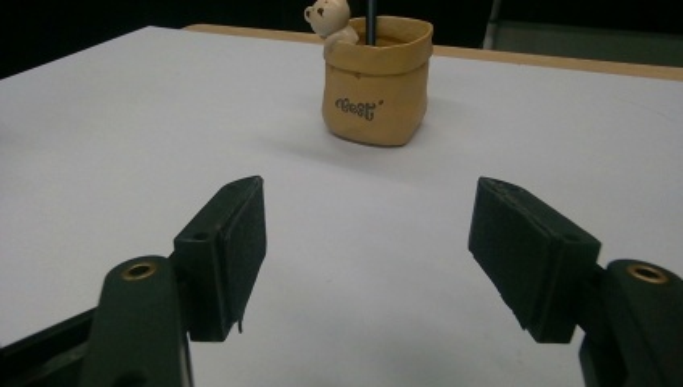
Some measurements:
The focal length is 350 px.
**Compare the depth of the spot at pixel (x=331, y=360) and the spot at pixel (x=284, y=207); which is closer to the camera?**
spot at pixel (x=331, y=360)

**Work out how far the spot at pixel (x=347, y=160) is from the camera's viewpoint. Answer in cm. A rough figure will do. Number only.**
26

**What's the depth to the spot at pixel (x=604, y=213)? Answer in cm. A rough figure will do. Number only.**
20

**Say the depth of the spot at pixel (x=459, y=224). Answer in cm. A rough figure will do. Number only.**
21

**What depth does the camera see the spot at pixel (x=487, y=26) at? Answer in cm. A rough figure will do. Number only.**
149

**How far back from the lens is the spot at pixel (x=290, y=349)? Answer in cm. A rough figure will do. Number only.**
16

